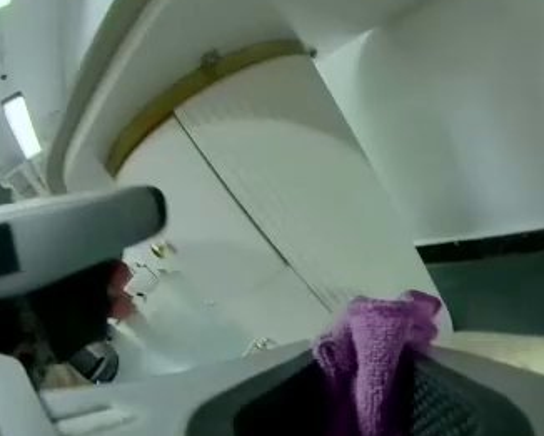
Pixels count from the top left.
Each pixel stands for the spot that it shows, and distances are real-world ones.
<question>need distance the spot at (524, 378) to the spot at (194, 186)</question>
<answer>31 centimeters.</answer>
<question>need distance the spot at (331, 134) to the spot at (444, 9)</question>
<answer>39 centimeters.</answer>
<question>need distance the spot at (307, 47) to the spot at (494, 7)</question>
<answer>38 centimeters.</answer>
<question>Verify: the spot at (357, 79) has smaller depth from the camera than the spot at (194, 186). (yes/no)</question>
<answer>No.</answer>
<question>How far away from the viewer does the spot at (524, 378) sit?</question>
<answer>4 centimeters.</answer>
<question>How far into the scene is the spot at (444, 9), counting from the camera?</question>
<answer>33 centimeters.</answer>
